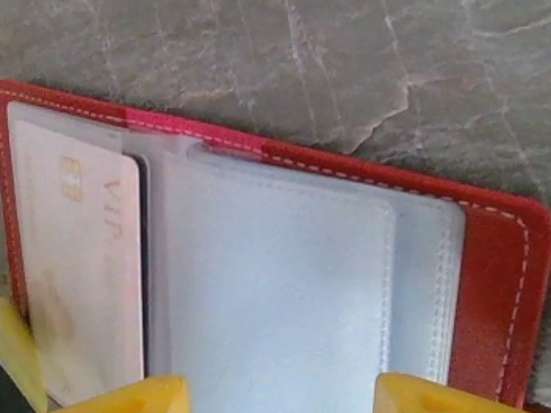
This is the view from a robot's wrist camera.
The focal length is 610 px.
(1) Would pixel (265, 108) be farther from the viewpoint than pixel (107, 124)?
Solution: No
(2) Of pixel (176, 402) and pixel (376, 213), which lies nearer to the camera? Tell me briefly.
Solution: Pixel (176, 402).
(3) So how far away from us is pixel (323, 246) in this picture? Tell me briefly.
Solution: 12.9cm, roughly.
(4) Figure out whether pixel (352, 330) or pixel (96, 298) is nearer the camera. Tell me briefly.
Solution: Should be pixel (352, 330).
(5) Let me check the distance from pixel (376, 213) to pixel (176, 402). Tell me briefly.
Solution: I'd say 5.5cm.
